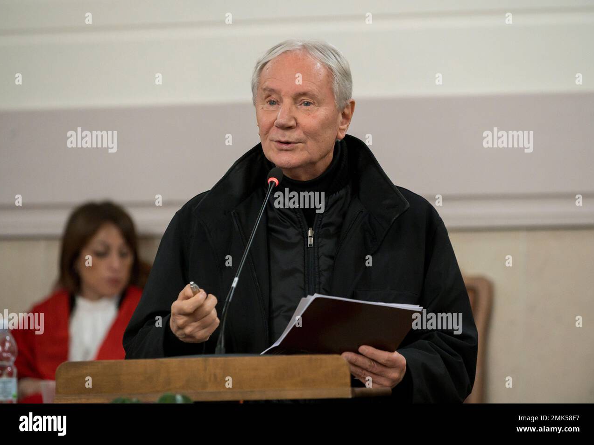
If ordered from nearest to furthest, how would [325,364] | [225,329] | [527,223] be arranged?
1. [325,364]
2. [225,329]
3. [527,223]

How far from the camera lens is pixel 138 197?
26.2 feet

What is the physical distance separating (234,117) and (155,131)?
1.52 ft

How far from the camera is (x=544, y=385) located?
7.36 metres

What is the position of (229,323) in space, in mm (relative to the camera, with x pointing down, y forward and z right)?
(306, 4653, -203)

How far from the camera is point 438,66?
7741 mm

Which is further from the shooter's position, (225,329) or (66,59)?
(66,59)

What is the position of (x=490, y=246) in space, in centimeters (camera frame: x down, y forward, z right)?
(12, 753, 94)

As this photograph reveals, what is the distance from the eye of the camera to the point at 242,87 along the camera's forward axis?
7997 mm

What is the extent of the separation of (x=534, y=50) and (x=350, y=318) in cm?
462

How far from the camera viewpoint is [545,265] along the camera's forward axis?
7479 millimetres

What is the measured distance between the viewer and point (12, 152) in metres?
8.35

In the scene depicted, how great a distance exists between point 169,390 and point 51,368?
14.1ft

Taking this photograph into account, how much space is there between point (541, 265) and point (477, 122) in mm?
770

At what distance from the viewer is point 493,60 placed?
7.74m

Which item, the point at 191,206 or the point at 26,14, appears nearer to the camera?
the point at 191,206

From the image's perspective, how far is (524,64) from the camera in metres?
7.73

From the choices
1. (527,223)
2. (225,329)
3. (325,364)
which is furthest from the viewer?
(527,223)

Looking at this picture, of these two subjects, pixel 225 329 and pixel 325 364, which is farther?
pixel 225 329

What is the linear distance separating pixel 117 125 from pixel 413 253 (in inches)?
142

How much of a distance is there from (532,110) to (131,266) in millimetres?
2133

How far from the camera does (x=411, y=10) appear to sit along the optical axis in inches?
309

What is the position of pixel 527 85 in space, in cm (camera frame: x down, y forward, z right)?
(-68, 769, 115)
